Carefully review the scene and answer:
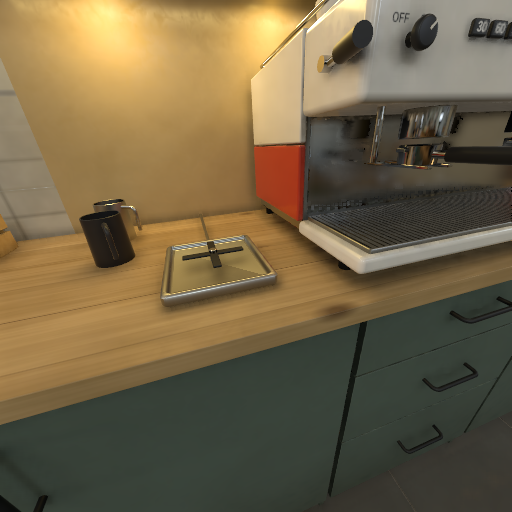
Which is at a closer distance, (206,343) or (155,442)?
(206,343)

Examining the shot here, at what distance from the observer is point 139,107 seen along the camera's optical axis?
651mm

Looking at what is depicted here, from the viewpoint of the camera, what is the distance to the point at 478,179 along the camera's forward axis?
2.129 ft

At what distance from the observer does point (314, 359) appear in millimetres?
411

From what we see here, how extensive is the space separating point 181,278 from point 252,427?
12.66 inches

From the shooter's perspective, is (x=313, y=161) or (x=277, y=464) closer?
(x=313, y=161)

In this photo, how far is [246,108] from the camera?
0.729 meters

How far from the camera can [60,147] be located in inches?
25.09

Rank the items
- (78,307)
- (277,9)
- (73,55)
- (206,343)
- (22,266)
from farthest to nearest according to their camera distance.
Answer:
(277,9) → (73,55) → (22,266) → (78,307) → (206,343)

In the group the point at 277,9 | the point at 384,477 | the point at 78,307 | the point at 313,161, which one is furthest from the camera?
the point at 384,477

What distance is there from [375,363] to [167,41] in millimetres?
950

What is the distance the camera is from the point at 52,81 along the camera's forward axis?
58.0 cm

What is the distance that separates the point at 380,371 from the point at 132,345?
0.496m

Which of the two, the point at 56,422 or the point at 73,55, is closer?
the point at 56,422

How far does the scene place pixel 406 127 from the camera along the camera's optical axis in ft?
1.350

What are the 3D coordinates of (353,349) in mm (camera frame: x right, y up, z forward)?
(186, -178, 433)

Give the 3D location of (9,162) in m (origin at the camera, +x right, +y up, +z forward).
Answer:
(-0.672, 0.255, 0.620)

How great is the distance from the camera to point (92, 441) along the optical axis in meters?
0.337

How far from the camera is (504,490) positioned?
2.648ft

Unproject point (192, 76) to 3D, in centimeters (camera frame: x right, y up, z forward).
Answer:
(-18.4, 51.9, 65.7)

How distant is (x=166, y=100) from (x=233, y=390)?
76.8 cm

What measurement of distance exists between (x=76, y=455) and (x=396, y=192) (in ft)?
2.684

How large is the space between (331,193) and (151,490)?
0.708 meters
